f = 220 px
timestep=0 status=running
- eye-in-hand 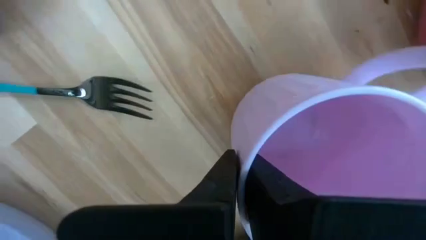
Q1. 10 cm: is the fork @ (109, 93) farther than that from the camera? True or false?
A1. True

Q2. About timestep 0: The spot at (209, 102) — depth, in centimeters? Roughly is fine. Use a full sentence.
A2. Along the camera's viewing axis, the spot at (209, 102) is 17 cm out.

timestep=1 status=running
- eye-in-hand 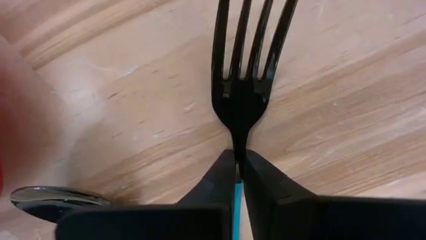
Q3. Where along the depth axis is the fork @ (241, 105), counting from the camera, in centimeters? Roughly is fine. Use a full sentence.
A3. The fork @ (241, 105) has a depth from the camera of 9 cm.

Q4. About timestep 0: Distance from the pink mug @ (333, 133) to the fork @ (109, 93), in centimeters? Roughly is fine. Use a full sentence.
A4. The 3D distance between the fork @ (109, 93) and the pink mug @ (333, 133) comes to 16 cm.

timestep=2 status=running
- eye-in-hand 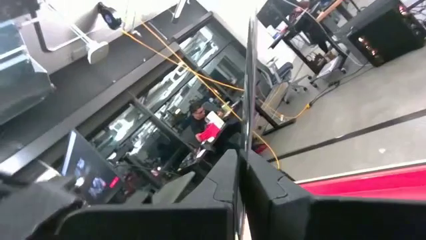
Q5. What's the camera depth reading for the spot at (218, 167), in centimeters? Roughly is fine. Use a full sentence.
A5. In this image, the depth of the spot at (218, 167) is roughly 8 cm.

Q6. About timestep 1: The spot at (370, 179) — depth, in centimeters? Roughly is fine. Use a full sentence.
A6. The camera sees the spot at (370, 179) at a depth of 12 cm.

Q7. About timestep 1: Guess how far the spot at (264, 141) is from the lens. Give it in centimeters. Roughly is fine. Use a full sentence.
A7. The depth of the spot at (264, 141) is 10 cm.

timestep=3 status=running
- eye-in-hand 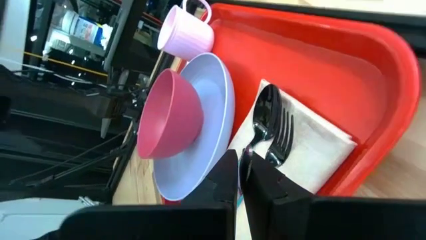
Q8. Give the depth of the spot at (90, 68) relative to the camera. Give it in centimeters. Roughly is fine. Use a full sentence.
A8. The spot at (90, 68) appears at a camera distance of 290 cm.

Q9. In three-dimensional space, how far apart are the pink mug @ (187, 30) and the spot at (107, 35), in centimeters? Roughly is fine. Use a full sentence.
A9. Taking depth into account, the pink mug @ (187, 30) and the spot at (107, 35) are 81 cm apart.

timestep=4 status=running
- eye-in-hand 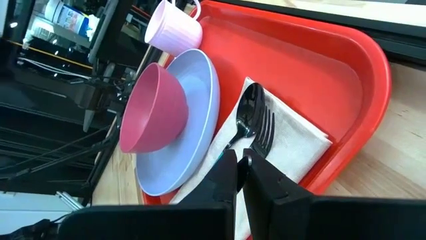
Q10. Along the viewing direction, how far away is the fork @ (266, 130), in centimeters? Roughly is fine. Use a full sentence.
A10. In camera coordinates, the fork @ (266, 130) has a depth of 22 cm.

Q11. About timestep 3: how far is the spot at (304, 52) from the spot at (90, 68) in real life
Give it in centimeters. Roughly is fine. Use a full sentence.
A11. A straight line from the spot at (90, 68) to the spot at (304, 52) would be 327 cm long.

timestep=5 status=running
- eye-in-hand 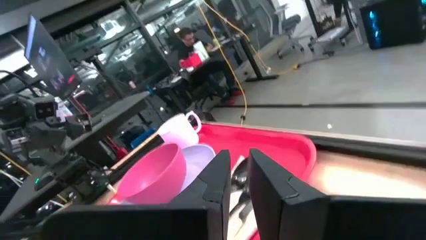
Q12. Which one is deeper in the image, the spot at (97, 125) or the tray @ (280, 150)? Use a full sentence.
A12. Checking the tray @ (280, 150) against the spot at (97, 125), the farther from the camera turns out to be the spot at (97, 125).

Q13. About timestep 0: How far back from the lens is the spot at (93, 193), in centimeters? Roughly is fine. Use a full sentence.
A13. The distance between the lens and the spot at (93, 193) is 19 cm.

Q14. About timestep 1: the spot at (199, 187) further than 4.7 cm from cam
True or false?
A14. True

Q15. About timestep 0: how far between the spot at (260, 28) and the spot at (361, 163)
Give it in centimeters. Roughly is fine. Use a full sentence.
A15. The actual distance between the spot at (260, 28) and the spot at (361, 163) is close to 11 cm.

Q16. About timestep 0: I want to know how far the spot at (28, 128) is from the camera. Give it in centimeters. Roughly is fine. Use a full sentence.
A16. The spot at (28, 128) is at a depth of 17 cm.

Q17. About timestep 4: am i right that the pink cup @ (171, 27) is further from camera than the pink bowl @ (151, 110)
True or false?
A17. True

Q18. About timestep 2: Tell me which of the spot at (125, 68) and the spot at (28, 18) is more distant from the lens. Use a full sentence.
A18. Of the spot at (125, 68) and the spot at (28, 18), the camera is farther from the spot at (125, 68).

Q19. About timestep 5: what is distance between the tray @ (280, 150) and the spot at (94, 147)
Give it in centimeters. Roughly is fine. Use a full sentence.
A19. Measured in 3D, the distance from the tray @ (280, 150) to the spot at (94, 147) is 89 cm.

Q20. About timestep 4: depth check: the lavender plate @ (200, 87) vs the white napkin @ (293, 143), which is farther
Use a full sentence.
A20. Between the white napkin @ (293, 143) and the lavender plate @ (200, 87), the one that lies farther from the camera is the lavender plate.

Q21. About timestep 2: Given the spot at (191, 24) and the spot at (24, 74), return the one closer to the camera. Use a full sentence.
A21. Of the spot at (191, 24) and the spot at (24, 74), the shallower in depth is the spot at (24, 74).

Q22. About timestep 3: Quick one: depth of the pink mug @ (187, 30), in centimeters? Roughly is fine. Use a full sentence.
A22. From the lens, the pink mug @ (187, 30) is about 39 cm away.

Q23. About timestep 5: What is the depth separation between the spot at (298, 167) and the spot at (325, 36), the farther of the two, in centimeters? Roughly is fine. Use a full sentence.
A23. The spot at (325, 36) is more remote from the camera than the spot at (298, 167) by 294 cm.

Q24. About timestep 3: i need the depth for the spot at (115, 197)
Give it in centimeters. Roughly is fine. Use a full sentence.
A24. The spot at (115, 197) sits 77 cm from the camera.

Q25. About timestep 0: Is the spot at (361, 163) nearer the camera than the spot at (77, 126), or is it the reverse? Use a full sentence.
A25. Of the spot at (361, 163) and the spot at (77, 126), the camera is closer to the spot at (361, 163).

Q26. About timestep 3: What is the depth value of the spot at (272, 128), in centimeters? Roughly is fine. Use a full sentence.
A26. The distance between the lens and the spot at (272, 128) is 23 cm.

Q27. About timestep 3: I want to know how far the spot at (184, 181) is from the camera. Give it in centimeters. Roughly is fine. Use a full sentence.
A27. Seen from the camera, the spot at (184, 181) lies at a depth of 36 cm.

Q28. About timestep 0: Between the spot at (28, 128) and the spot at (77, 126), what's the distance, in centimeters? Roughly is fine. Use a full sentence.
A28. As the crow flies, the spot at (28, 128) to the spot at (77, 126) is 4 cm.

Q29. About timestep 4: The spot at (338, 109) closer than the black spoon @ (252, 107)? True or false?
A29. True

